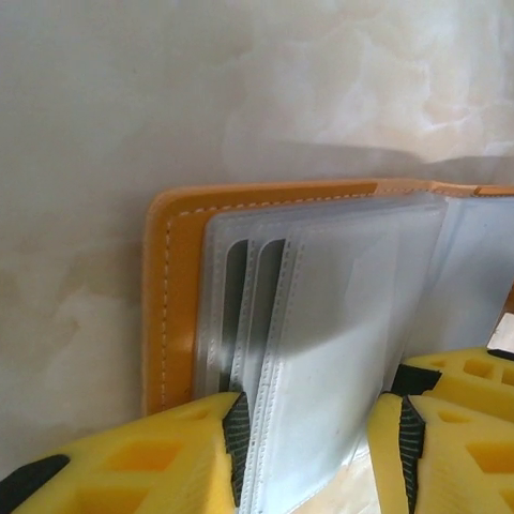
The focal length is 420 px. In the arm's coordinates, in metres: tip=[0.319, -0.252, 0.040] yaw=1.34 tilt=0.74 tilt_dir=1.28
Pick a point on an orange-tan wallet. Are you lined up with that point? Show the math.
Orange-tan wallet: at (470, 289)
Spot straight below the gripper: (295, 388)
Error right in the image ~ 0.087 m
Error up in the image ~ -0.010 m (measured in the arm's xy plane; from this camera angle, the point appears above the landing spot)
Image right, in the arm's axes = (cos(yaw), sin(yaw)) = (cos(1.34), sin(1.34)) = (0.229, 0.973)
Image up, in the arm's axes = (-sin(yaw), cos(yaw)) = (-0.973, 0.229)
Move = error right * image right + error up * image up = 0.087 * (0.229, 0.973) + (-0.010) * (-0.973, 0.229) = (0.030, 0.082) m
New position = tip + move = (0.319, -0.252) + (0.030, 0.082) = (0.349, -0.170) m
Distance to move = sqrt(0.030**2 + 0.082**2) = 0.087 m
Lined up (within 0.02 m)? 0.087 >= 0.02, so no
